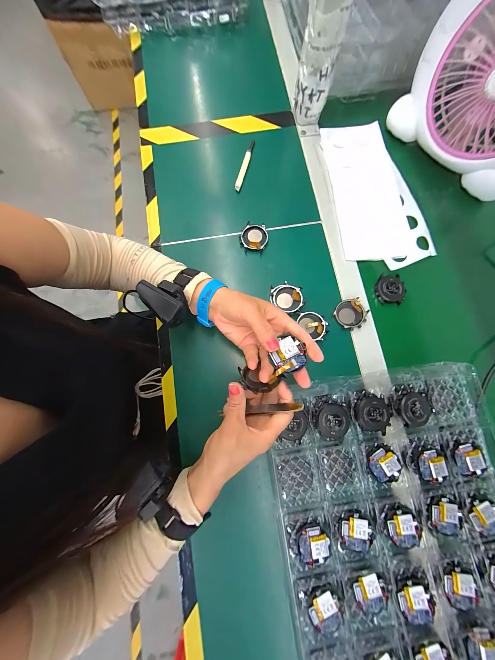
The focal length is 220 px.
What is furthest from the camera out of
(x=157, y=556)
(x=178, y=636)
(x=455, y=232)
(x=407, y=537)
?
(x=178, y=636)

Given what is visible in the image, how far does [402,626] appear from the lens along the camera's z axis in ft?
0.860

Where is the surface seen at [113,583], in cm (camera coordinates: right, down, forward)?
(-13.7, 25.9, 22.9)

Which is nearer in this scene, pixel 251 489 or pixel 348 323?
pixel 348 323

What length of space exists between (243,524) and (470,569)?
484 mm

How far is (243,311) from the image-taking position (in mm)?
249

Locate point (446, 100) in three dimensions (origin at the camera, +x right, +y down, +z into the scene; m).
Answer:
(0.323, -0.371, 0.363)

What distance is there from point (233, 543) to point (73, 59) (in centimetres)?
219.7

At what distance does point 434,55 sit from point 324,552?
2.370 ft

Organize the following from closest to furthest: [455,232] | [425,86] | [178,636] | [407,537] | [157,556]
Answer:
1. [157,556]
2. [407,537]
3. [425,86]
4. [455,232]
5. [178,636]

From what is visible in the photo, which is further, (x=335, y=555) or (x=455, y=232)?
(x=455, y=232)

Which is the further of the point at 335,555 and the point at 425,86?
the point at 425,86

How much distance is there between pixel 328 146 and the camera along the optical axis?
42.5cm

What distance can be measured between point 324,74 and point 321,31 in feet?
0.147

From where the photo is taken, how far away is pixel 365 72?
0.398 metres

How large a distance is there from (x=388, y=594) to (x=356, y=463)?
0.142 meters

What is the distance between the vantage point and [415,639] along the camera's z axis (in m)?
0.259

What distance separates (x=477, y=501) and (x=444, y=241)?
18.13 inches

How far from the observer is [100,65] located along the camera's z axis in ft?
3.822

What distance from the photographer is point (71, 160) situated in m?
1.369

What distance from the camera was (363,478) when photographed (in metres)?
0.298

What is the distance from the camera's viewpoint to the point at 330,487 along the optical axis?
297 millimetres

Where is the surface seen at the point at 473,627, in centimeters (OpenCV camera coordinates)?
(26.2, 34.5, 26.0)
